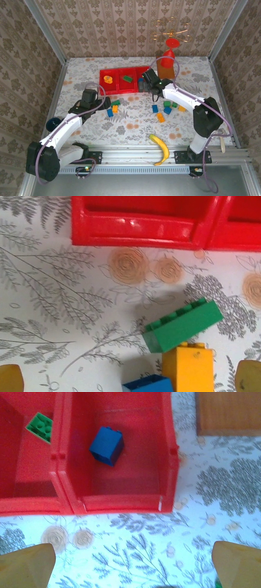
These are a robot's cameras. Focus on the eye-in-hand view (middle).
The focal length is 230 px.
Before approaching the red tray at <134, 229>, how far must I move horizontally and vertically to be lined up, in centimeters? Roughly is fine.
right by 1, then up by 3
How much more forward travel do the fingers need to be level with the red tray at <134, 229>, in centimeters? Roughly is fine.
13
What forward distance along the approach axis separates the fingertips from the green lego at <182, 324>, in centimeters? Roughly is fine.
9
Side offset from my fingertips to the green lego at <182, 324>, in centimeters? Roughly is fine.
right by 5
